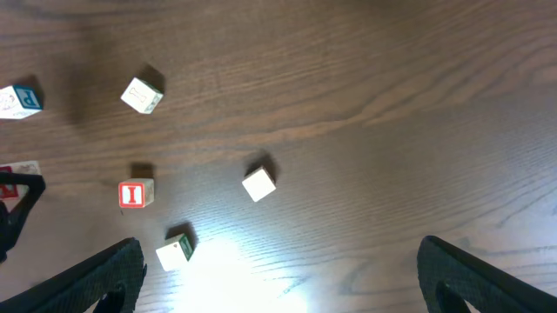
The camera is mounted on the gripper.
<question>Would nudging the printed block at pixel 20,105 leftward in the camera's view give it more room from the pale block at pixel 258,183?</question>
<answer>Yes</answer>
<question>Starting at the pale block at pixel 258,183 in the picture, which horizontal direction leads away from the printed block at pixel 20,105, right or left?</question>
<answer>Right</answer>
